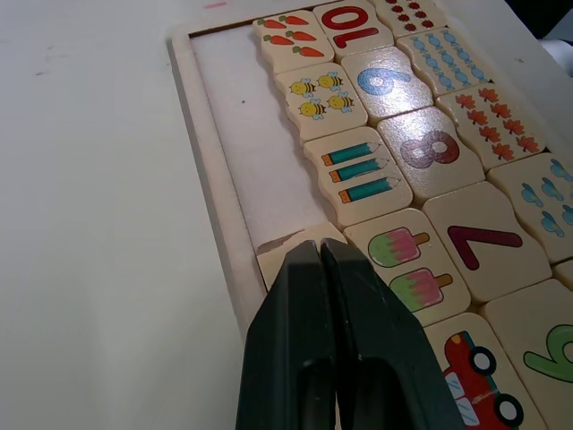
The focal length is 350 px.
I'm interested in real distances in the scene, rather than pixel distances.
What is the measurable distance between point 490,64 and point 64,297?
184 millimetres

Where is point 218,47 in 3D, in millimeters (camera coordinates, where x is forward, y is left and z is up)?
(159, 31, 75)

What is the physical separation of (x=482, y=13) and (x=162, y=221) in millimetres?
174

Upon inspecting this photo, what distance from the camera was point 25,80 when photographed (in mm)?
153

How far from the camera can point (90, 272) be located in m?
0.113

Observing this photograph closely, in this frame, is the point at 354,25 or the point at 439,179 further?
the point at 354,25

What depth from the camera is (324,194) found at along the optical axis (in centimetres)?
12.1

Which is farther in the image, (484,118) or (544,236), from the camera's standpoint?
(484,118)

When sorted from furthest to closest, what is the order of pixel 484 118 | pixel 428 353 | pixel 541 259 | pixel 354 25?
pixel 354 25
pixel 484 118
pixel 541 259
pixel 428 353

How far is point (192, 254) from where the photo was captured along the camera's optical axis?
0.115 meters

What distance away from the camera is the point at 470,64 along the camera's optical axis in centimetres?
14.6

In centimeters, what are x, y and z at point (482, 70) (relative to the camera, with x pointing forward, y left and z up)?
(14.4, -8.1, 6.0)

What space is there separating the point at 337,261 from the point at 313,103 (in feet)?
0.251

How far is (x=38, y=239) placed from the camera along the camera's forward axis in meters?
0.119

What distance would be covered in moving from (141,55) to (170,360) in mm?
132

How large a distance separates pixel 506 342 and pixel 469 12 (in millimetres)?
152

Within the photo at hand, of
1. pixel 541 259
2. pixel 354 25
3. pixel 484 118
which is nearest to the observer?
pixel 541 259

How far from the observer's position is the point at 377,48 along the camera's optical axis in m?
0.151

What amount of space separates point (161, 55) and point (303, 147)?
84mm

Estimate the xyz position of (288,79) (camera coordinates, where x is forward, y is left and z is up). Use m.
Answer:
(0.144, -0.001, 0.055)

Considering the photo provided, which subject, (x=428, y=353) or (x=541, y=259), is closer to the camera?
(x=428, y=353)

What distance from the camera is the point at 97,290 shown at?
11.1cm

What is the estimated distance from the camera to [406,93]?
13.8 centimetres
